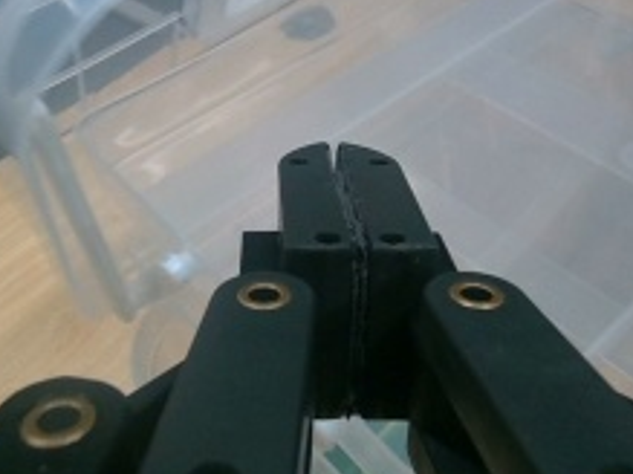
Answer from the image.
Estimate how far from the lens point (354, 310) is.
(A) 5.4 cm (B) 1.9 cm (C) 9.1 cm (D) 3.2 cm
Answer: C
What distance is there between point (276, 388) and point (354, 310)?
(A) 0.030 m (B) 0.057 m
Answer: A
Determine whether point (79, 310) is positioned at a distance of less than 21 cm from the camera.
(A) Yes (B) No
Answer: B
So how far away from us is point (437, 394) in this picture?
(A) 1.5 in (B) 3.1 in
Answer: B
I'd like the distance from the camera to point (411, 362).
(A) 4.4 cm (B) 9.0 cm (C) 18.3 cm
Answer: B
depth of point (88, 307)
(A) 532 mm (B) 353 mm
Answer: B
